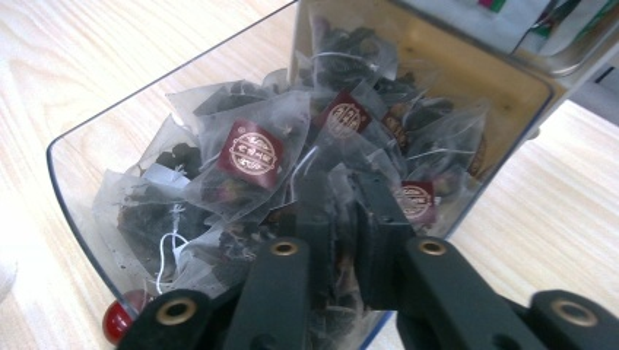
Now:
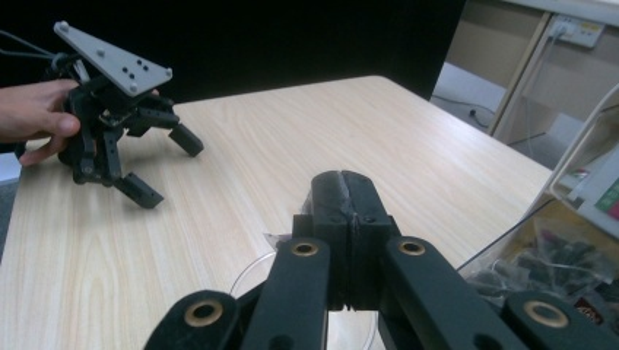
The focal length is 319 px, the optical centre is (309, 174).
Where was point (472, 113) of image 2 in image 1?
out of view
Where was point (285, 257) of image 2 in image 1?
on the gripper
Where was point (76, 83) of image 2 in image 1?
out of view
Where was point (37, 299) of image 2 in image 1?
out of view
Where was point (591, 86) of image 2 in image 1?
out of view
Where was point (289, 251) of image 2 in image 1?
on the gripper
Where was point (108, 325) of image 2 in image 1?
out of view
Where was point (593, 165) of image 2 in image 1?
out of view
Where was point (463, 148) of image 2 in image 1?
out of view
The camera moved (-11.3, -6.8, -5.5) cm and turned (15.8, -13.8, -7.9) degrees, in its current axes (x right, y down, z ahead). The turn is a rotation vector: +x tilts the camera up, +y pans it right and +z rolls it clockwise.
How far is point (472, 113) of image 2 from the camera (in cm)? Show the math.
In image 1: out of view, so can't triangulate
Depth ~ 190.5 cm
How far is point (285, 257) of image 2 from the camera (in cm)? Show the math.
In image 1: it moves with the camera, so can't triangulate
Depth ~ 6.8 cm
